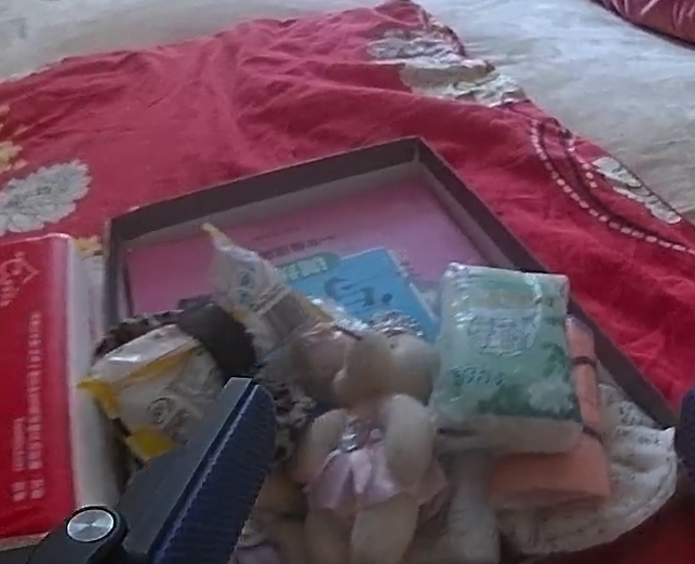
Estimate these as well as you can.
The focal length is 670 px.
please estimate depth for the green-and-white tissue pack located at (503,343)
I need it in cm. That's 23.3 cm.
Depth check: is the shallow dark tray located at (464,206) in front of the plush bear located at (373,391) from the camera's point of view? No
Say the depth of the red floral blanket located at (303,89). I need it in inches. The depth is 22.8 in.
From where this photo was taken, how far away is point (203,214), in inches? Its depth is about 17.6 in.
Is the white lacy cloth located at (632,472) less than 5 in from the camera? No
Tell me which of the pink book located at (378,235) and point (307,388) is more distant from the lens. The pink book located at (378,235) is the farther one.
